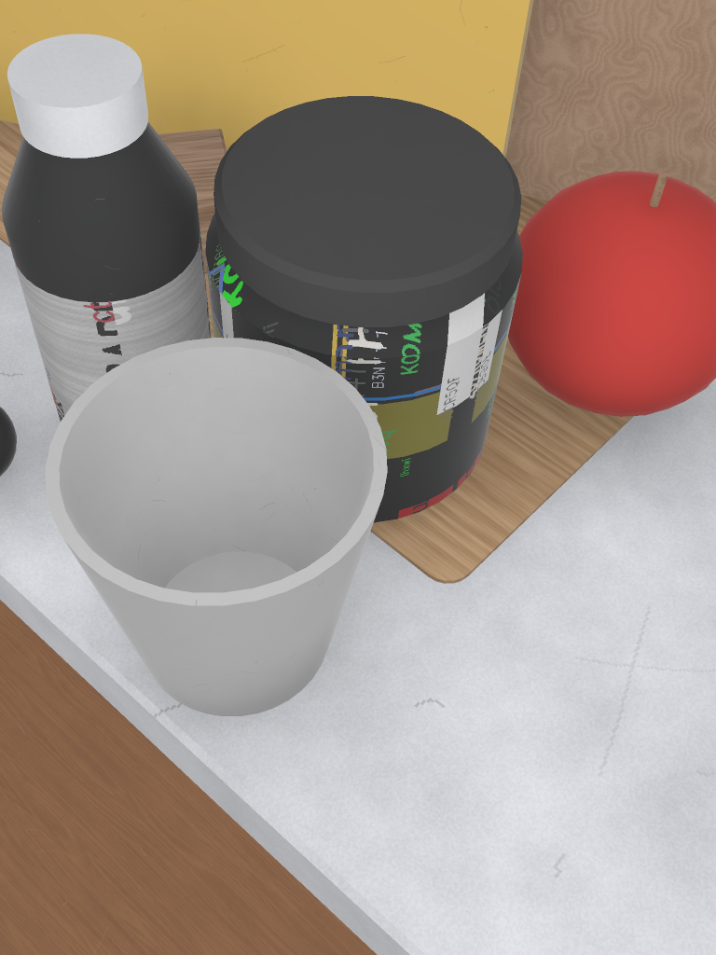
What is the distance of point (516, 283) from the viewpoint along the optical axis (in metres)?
0.268

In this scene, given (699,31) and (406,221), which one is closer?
(406,221)

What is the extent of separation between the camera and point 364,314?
0.799 ft

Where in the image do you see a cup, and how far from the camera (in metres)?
(220, 512), 0.290 metres

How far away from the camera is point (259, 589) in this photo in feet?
0.692

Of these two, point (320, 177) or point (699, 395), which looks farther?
point (699, 395)

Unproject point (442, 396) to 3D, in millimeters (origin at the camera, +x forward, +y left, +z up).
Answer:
(270, -22, 21)

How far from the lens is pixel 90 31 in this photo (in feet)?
1.246

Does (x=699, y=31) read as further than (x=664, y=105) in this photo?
No

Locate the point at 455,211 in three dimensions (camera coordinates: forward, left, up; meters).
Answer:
(0.254, -0.024, 0.064)

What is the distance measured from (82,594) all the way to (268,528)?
0.056 m

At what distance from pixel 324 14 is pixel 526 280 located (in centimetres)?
11.9

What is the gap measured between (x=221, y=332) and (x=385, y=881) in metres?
0.143

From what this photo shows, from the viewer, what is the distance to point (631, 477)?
329mm

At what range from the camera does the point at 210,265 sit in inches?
10.53

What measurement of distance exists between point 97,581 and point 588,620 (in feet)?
0.472

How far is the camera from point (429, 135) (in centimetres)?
27.2

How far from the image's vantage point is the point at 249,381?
25.8 cm
